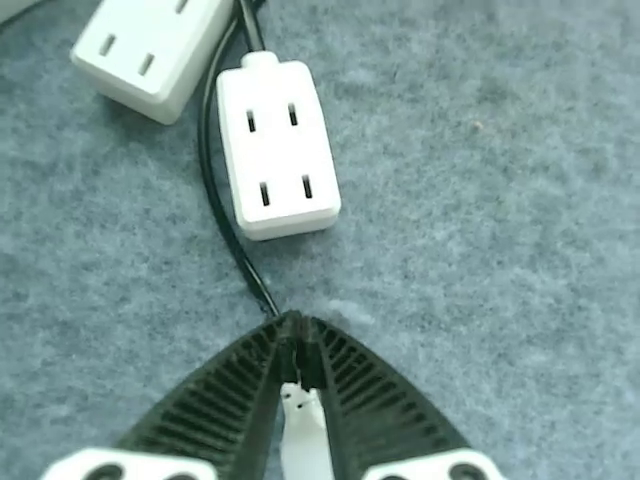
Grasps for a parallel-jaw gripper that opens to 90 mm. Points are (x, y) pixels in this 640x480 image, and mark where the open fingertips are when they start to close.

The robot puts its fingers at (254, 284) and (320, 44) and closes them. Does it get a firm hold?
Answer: Yes

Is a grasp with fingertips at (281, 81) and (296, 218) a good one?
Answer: No

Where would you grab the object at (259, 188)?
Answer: [[193, 164], [358, 136]]

